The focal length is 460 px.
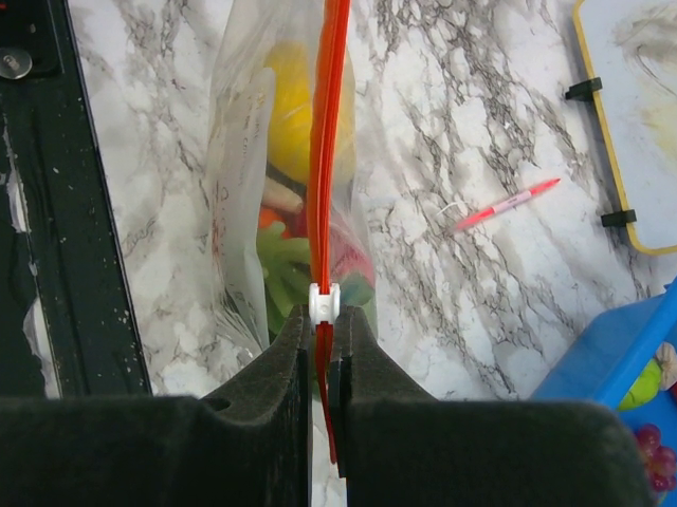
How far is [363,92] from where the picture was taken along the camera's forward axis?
45.9cm

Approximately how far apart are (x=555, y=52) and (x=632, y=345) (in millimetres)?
355

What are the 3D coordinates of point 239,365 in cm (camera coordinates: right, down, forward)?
(-8.3, 9.5, 38.8)

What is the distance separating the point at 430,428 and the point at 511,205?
46.6 centimetres

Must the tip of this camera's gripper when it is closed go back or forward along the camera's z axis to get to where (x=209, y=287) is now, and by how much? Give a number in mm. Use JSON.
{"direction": "forward", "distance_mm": 246}

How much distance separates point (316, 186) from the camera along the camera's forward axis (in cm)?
14.4

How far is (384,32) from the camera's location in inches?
18.74

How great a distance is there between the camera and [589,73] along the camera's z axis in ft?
1.607

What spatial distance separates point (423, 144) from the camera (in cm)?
46.1

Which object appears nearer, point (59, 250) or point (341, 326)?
point (341, 326)

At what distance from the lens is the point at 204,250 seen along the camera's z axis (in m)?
0.400

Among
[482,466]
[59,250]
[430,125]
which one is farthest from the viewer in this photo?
[430,125]

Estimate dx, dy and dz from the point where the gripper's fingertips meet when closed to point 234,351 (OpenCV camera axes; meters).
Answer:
(-0.085, 0.063, 0.240)

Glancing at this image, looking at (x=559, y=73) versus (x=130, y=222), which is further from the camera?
(x=559, y=73)

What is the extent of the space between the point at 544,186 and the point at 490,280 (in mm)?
121

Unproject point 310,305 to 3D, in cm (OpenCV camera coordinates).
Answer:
(-0.8, 1.5, 13.2)

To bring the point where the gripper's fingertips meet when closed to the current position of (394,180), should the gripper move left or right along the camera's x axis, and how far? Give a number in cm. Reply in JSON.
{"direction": "right", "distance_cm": 5.7}

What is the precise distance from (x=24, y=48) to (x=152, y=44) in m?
0.103

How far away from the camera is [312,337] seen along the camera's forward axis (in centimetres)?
11.8

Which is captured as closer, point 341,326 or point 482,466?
point 482,466

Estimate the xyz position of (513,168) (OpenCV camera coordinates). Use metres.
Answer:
(0.184, -0.090, 0.477)

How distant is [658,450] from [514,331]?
0.160 meters

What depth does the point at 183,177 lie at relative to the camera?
0.408 meters

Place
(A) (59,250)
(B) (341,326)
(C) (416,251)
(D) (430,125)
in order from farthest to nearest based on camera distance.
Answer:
(D) (430,125) > (C) (416,251) > (A) (59,250) > (B) (341,326)

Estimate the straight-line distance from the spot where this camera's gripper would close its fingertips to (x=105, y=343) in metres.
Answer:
0.293

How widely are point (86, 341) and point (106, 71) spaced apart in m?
0.237

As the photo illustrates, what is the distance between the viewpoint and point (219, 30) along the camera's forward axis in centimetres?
44.0
